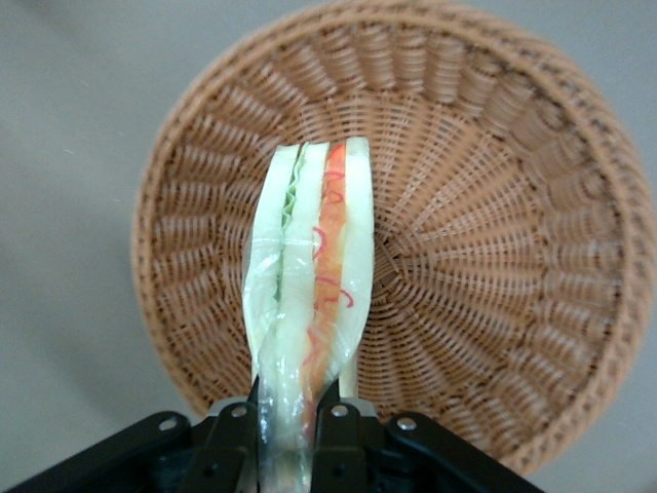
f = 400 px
1. What is the depth separation between the sandwich at <310, 277> and the point at <458, 29>, the farther of the two, in millimetres? Tell me briefly.
It's 45 mm farther away.
2. From the point at <458, 29>, how far is the sandwich at <310, 277>, in millimetres? Tell me briefly.
They're about 144 mm apart.
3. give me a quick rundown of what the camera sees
A black two-jaw gripper at the bottom of the frame is holding a sandwich in clear plastic wrap, with white bread and green and orange layers showing. Behind it is a round brown woven basket on a plain grey surface.
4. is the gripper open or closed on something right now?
It's closed on a plastic-wrapped item.
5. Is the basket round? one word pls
Yes
